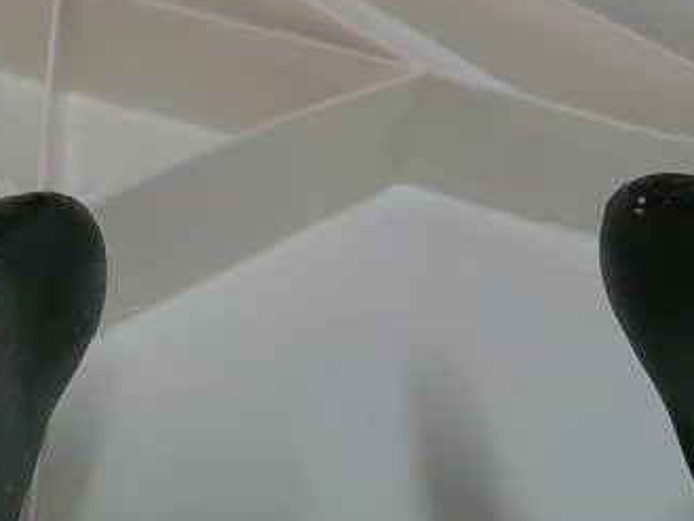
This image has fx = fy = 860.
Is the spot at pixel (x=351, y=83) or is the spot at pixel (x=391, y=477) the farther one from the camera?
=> the spot at pixel (x=351, y=83)
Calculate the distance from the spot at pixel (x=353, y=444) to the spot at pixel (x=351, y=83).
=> 8.5 centimetres
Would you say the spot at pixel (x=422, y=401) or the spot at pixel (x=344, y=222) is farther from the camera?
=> the spot at pixel (x=344, y=222)
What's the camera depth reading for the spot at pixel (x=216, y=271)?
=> 17.7 centimetres
